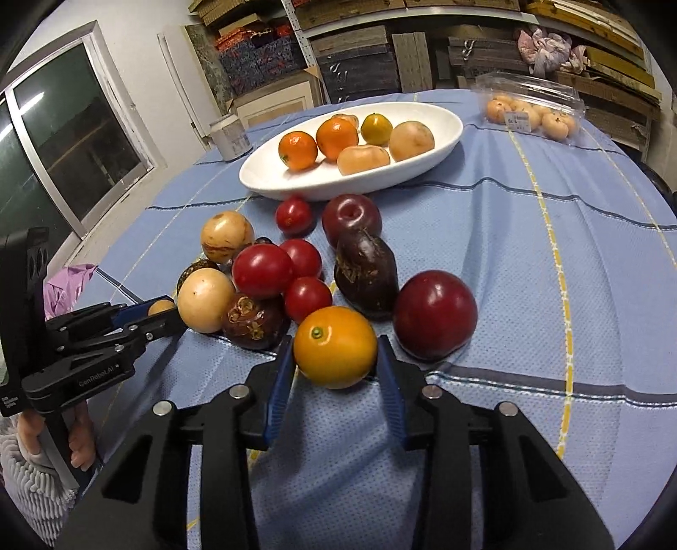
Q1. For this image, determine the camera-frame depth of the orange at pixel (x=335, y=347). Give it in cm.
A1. 10.2 centimetres

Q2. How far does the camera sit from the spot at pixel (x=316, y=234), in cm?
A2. 20.5 centimetres

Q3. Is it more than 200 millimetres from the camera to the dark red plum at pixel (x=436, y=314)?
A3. No

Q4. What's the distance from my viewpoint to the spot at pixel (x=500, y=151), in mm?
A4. 223 millimetres

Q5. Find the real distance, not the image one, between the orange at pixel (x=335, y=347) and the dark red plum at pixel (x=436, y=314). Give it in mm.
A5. 43 millimetres

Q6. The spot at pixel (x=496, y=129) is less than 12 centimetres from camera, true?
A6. No

